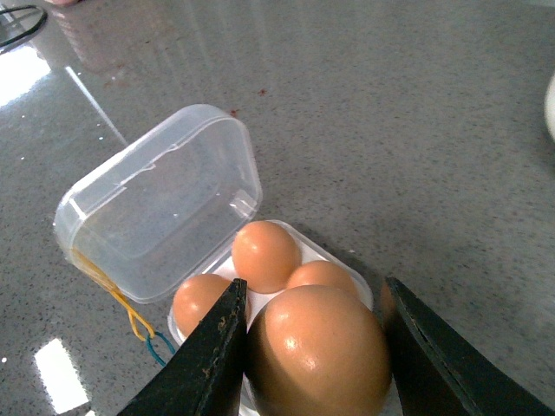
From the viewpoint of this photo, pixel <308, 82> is 38.4 cm away.
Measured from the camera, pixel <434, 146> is 28.6 cm away.
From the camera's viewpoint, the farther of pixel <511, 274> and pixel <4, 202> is pixel <4, 202>.
